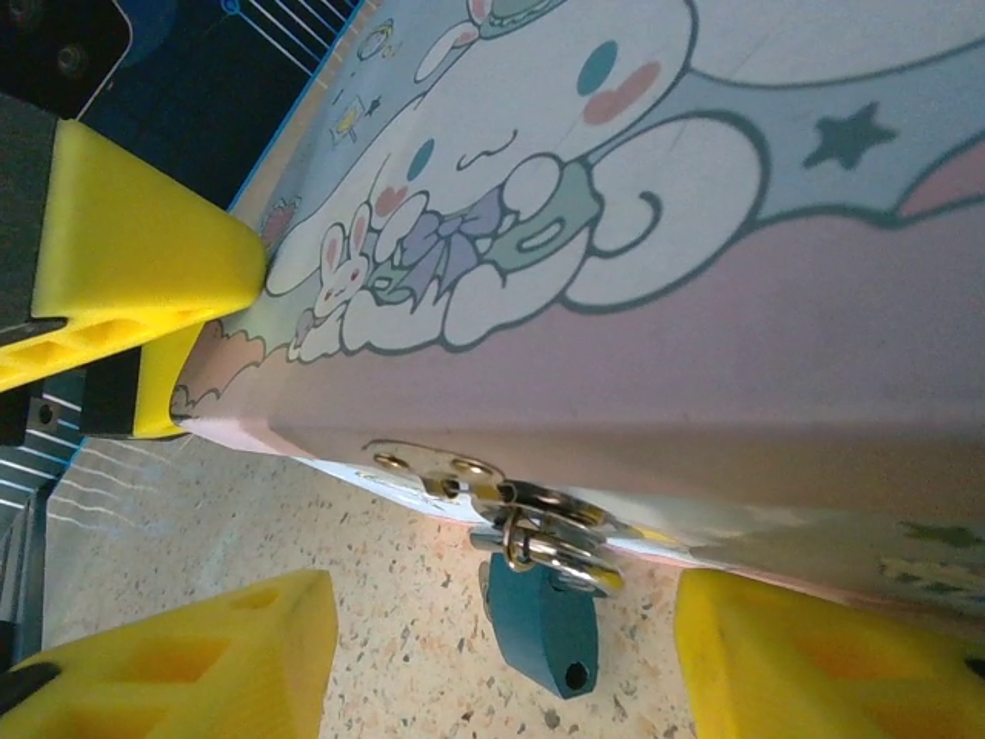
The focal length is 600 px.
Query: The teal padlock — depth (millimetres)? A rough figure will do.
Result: 105 mm
